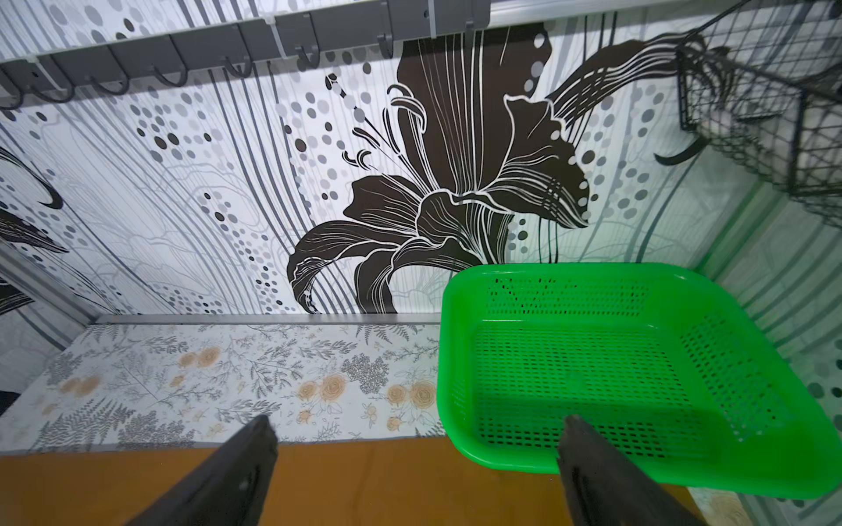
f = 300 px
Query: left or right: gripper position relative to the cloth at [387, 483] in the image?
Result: right
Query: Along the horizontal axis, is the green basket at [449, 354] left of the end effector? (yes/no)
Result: no
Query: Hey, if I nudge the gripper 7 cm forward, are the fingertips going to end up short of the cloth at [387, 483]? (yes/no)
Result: yes
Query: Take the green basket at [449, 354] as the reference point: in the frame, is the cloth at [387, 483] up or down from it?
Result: down
